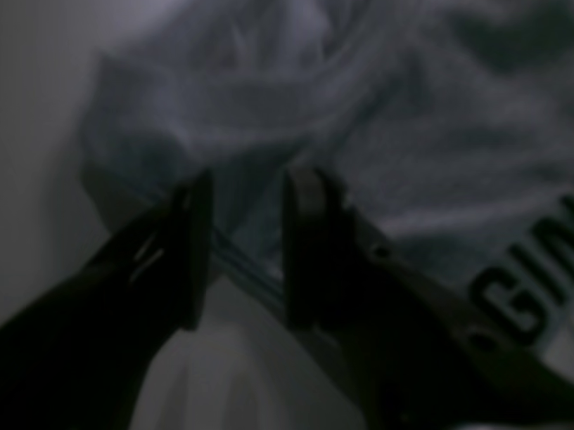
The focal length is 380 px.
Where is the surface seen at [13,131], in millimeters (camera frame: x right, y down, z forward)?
(-118, -36, 155)

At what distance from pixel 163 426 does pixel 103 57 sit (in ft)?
0.536

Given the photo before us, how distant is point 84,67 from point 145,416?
155 mm

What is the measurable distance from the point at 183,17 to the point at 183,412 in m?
0.176

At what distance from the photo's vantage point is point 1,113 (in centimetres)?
15.4

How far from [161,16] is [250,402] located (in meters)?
0.181

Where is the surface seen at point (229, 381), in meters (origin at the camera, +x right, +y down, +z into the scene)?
(-0.025, 0.073, 0.166)

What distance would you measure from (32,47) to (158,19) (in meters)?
0.057

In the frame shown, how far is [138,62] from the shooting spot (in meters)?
0.166

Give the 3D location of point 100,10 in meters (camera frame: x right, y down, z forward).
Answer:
(-0.087, -0.095, 0.171)

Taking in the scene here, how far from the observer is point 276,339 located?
0.175 meters

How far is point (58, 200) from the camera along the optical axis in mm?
158

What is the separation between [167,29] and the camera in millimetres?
171

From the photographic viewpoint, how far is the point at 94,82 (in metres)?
0.165

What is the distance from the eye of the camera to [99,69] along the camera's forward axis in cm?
16.6

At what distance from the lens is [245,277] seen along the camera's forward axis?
0.164 m

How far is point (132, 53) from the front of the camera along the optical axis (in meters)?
0.167

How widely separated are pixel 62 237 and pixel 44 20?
99 mm
